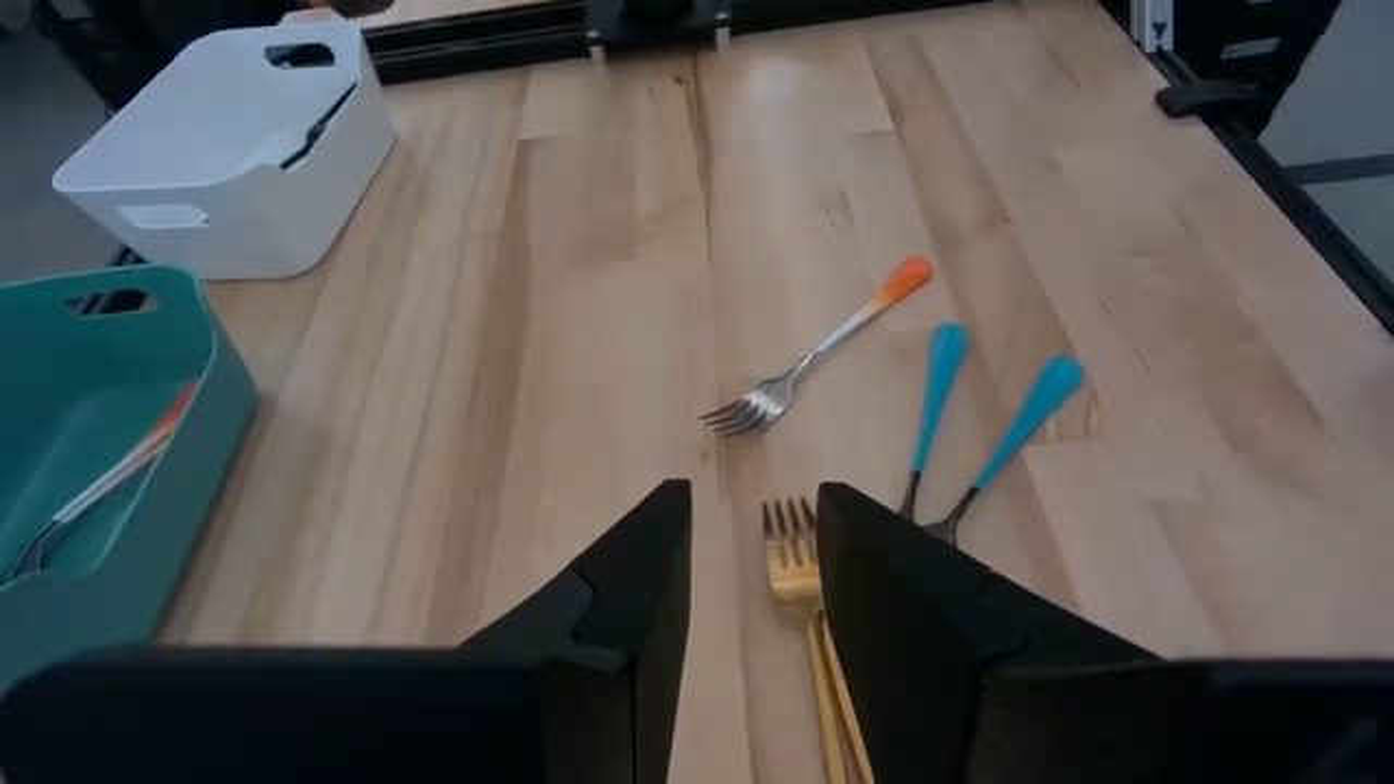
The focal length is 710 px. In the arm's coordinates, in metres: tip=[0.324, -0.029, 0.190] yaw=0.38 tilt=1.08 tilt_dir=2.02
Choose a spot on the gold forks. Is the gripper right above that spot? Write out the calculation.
Gold forks: pixel (793, 543)
Where the gripper would land: below the picture
Error right in the picture ≈ 0.008 m
Error up in the picture ≈ 0.096 m
Picture right, in the arm's axes = (cos(yaw), sin(yaw)) = (cos(0.38), sin(0.38)) = (0.929, 0.371)
Picture up, in the arm's axes = (-sin(yaw), cos(yaw)) = (-0.371, 0.929)
Move = error right × picture right + error up × picture up = 0.008 × (0.929, 0.371) + 0.096 × (-0.371, 0.929) = (-0.028, 0.092) m
New position = tip + move = (0.324, -0.029) + (-0.028, 0.092) = (0.296, 0.063) m
Length of the move = √((-0.028)² + 0.092²) = 0.096 m
Lined up (within 0.02 m)? 0.096 ≥ 0.02, so no
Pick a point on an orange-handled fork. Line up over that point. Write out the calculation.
Orange-handled fork: pixel (817, 347)
Where the gripper would land: below the picture
Error right in the picture ≈ 0.030 m
Error up in the picture ≈ 0.216 m
Picture right, in the arm's axes = (cos(yaw), sin(yaw)) = (cos(0.38), sin(0.38)) = (0.929, 0.371)
Picture up, in the arm's axes = (-sin(yaw), cos(yaw)) = (-0.371, 0.929)
Move = error right × picture right + error up × picture up = 0.030 × (0.929, 0.371) + 0.216 × (-0.371, 0.929) = (-0.052, 0.212) m
New position = tip + move = (0.324, -0.029) + (-0.052, 0.212) = (0.272, 0.183) m
Length of the move = √((-0.052)² + 0.212²) = 0.218 m
Already lined up (within 0.02 m)? 0.218 ≥ 0.02, so no
